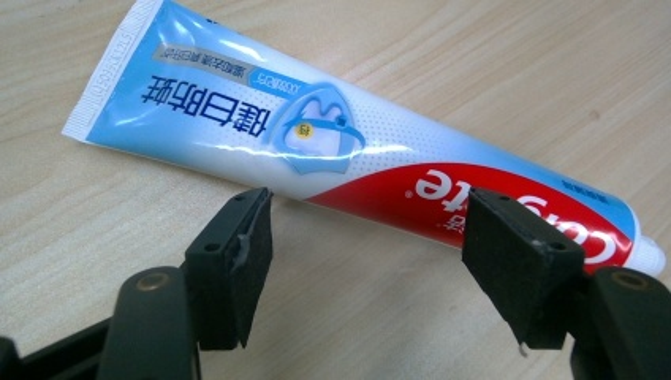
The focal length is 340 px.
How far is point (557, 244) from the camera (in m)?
0.067
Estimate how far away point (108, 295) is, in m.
0.111
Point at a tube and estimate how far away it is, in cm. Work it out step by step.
Location: (341, 159)
Edge pixels: (99, 63), (636, 214)
Size in the image = sqrt((636 - 99)^2 + (214 - 63)^2) = 558 px
Physical size ≈ 19.2 cm
Distance = focal length * physical size / size in the image = 340 * 19.2 / 558 = 11.7 cm
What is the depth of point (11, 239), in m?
0.107
